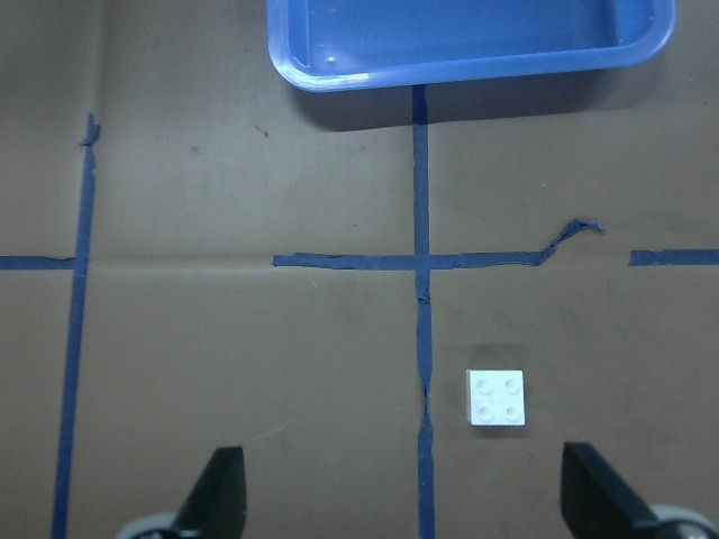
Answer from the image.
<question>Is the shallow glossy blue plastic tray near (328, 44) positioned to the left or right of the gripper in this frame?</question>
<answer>left</answer>
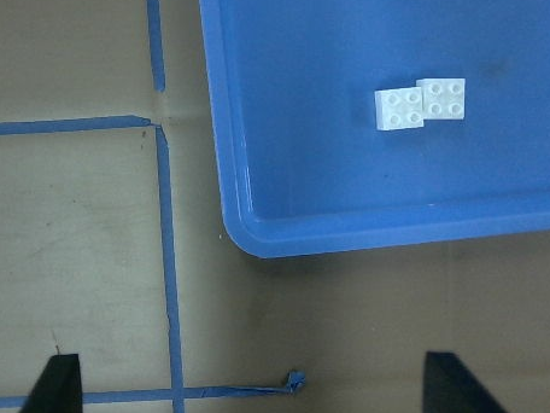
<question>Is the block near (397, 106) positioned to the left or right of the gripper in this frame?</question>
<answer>right</answer>
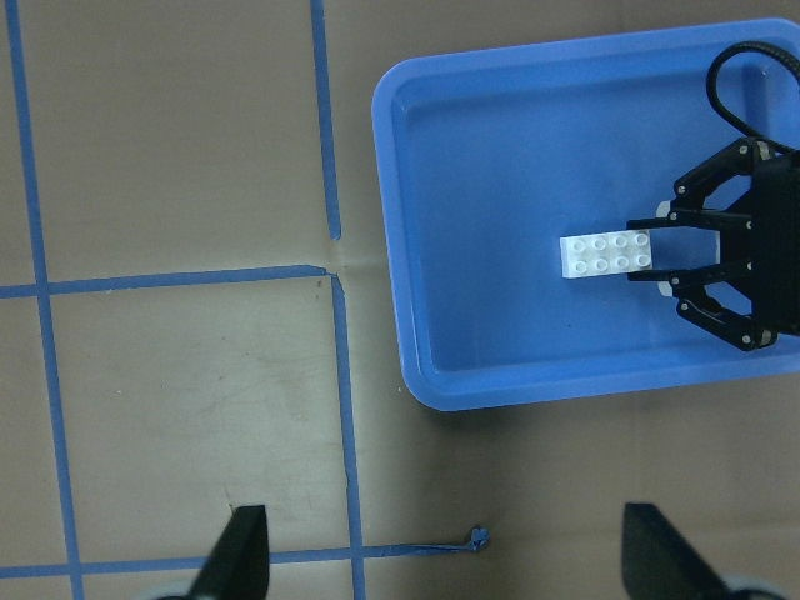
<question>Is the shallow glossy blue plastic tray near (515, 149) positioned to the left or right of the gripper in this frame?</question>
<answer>right</answer>
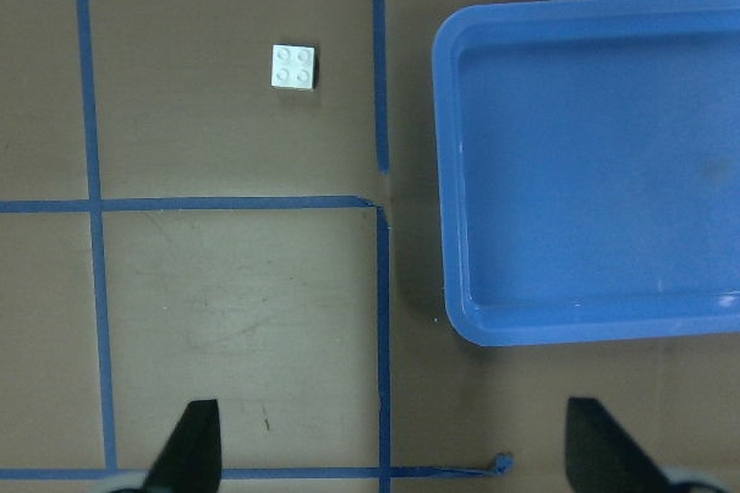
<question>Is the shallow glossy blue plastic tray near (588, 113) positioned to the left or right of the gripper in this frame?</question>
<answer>right</answer>
